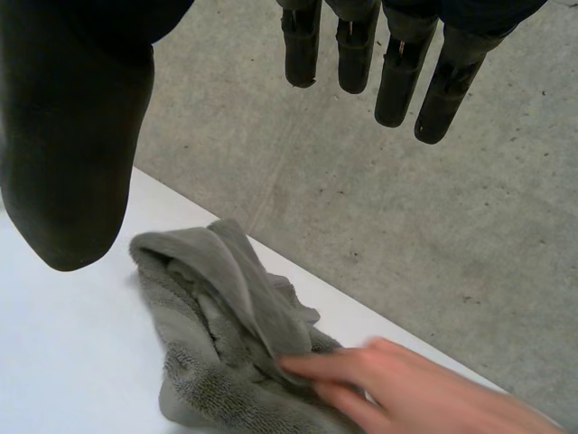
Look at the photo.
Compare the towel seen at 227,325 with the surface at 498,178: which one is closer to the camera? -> The towel seen at 227,325
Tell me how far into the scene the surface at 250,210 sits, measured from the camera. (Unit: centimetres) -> 73.4 centimeters
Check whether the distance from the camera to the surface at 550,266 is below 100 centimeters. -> Yes
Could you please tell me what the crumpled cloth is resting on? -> The cloth is resting on a white surface.
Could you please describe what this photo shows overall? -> A person's hand, blurred by motion, is touching a crumpled grey towel on a white surface. Beyond the edge of the surface is a grey, concrete-looking floor. Dark robotic fingers reach into view from the top, with a large dark rounded part at the left.
